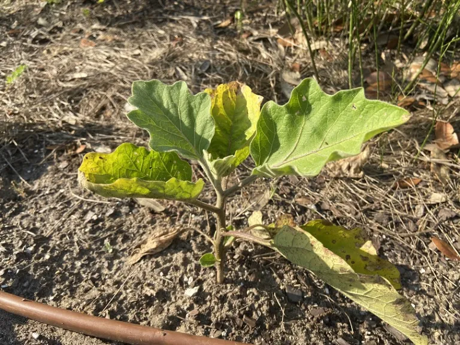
Check the length of the green leaf at (317, 129).
[A] 102.4 centimetres
[B] 25.4 centimetres
[C] 51.0 centimetres
[D] 12.7 centimetres
[D]
From this photo, how wide is the plant stem at (220, 237)?
0.8 centimetres.
what depth is the green leaf at (317, 129) at
[A] 23.3 centimetres
[B] 43.9 centimetres
[C] 6.5 centimetres
[D] 12.3 centimetres
[B]
I want to know how far the plant stem at (220, 237) is from the camera.
[A] 139.4 centimetres
[B] 50.6 centimetres
[C] 84.0 centimetres
[B]
